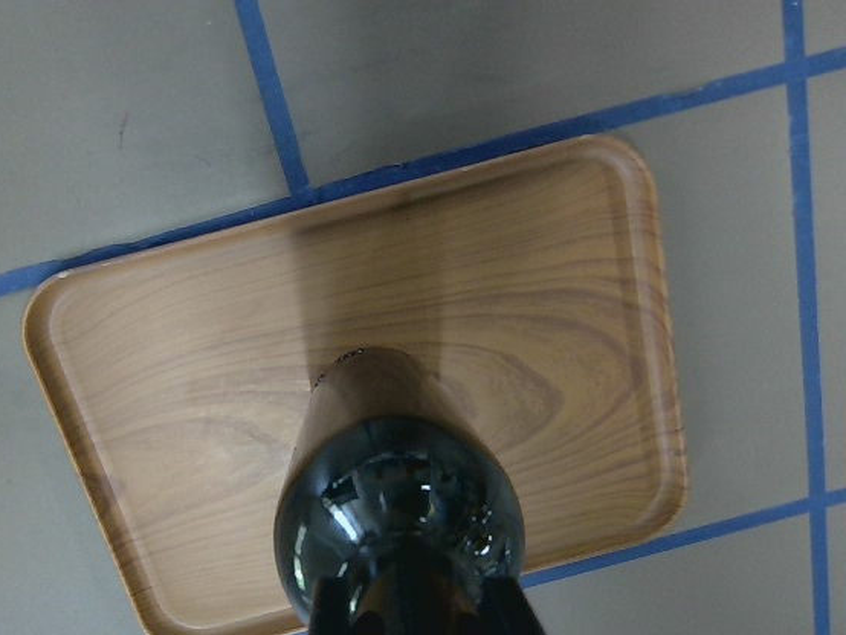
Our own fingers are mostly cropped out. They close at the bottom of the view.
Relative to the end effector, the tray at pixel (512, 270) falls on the right.
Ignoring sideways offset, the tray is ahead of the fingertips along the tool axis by 8.1 inches.
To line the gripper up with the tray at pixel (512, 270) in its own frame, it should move 2.4 inches right and 3.3 inches up.
